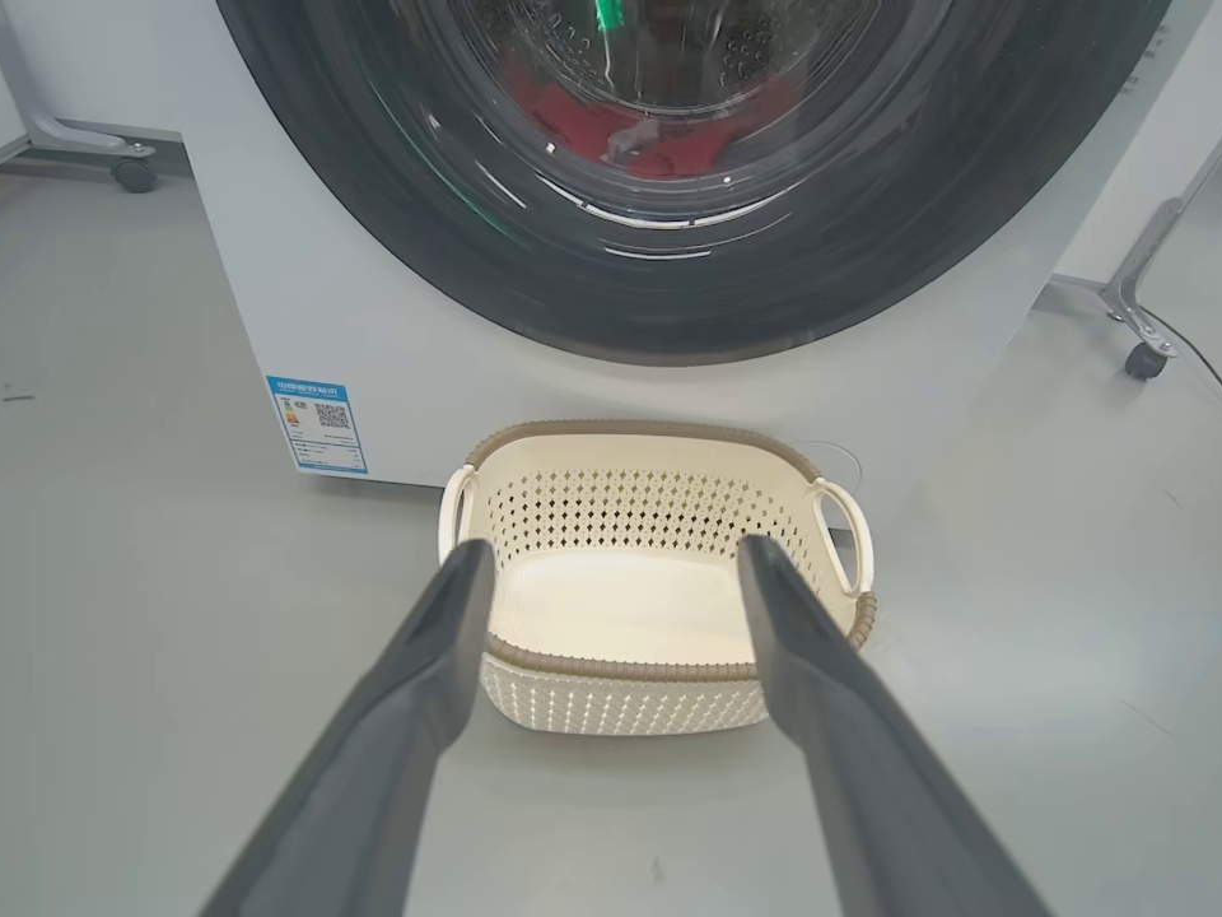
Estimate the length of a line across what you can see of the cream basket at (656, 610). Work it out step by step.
True size ~ 20.2 cm
Opposite edges: (656, 422), (656, 735)
Size in pixels = 735 - 422 = 313 px
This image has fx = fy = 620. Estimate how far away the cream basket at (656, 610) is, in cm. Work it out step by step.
Depth = focal length * true size / size in pixels = 620 * 20.2 / 313 = 40.0 cm
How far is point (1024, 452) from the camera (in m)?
0.691
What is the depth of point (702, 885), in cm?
37.1
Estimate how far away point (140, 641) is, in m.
0.413
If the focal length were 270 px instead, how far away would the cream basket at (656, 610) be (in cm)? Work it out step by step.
Depth = focal length * true size / size in pixels = 270 * 20.2 / 313 = 17.4 cm
